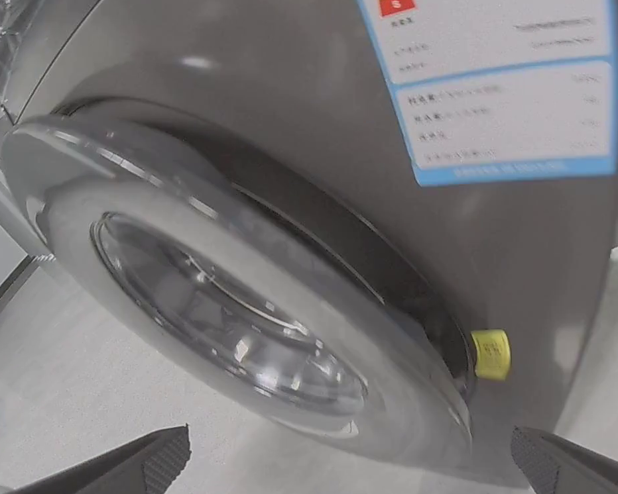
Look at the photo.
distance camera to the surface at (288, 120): 12.6 cm
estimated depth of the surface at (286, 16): 9.5 cm
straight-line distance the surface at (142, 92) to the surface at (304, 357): 36.0 cm
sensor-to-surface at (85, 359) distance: 130.3 cm
